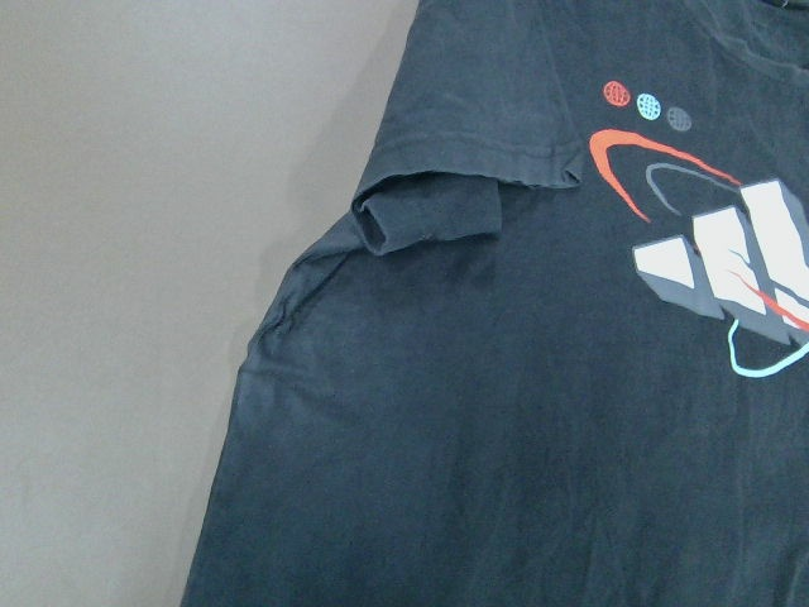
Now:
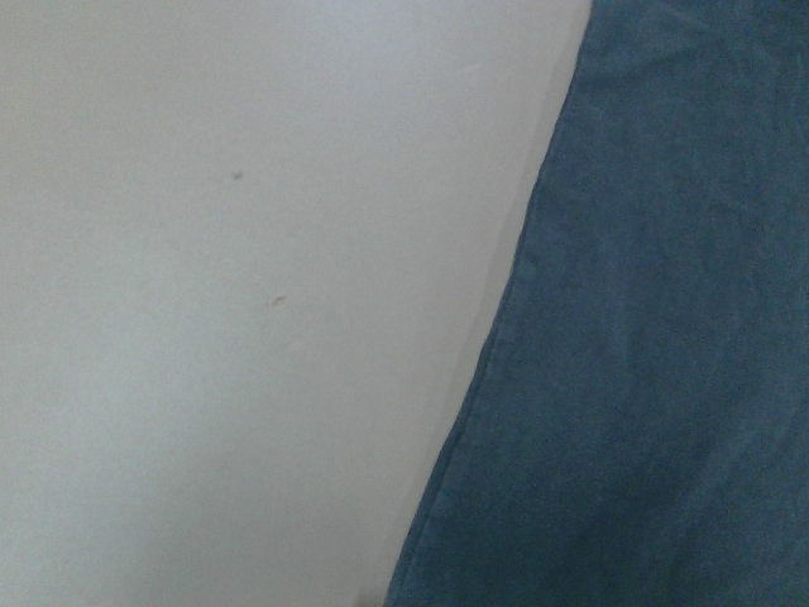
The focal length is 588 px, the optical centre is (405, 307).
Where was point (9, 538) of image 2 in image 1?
out of view
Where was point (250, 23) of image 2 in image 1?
out of view
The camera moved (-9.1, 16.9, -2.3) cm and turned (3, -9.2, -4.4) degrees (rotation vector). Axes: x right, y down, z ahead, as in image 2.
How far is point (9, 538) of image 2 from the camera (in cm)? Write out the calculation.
In image 1: out of view, so can't triangulate
Depth ≈ 19.4 cm
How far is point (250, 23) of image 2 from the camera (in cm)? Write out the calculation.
In image 1: out of view, so can't triangulate
Depth ≈ 26.2 cm
